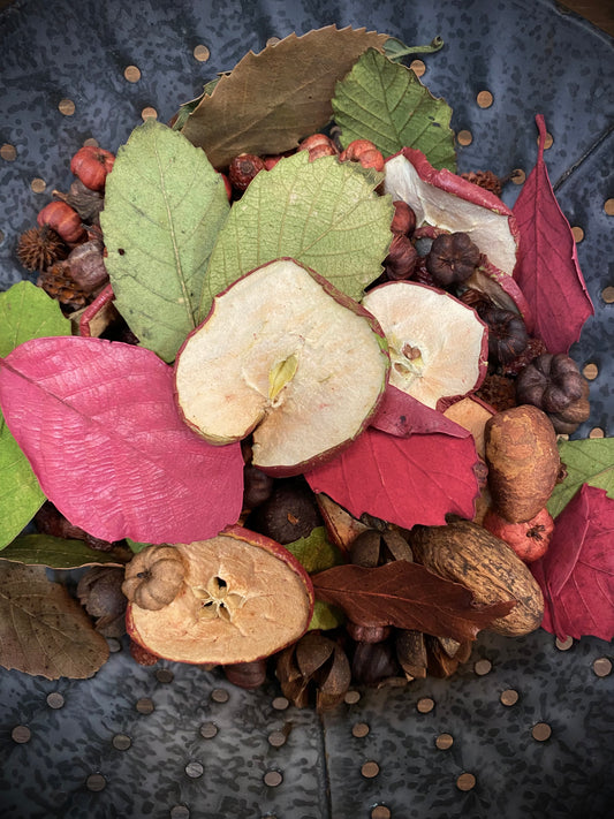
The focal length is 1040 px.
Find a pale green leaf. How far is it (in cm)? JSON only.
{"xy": [160, 233], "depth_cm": 30.6}
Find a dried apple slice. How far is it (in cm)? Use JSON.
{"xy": [283, 368], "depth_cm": 28.5}
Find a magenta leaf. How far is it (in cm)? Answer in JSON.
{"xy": [548, 262], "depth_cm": 32.6}
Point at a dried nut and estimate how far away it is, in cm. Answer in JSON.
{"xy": [154, 577], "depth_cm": 30.1}
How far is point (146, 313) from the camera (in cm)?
30.7
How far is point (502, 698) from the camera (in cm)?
34.5
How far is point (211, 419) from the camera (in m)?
0.29
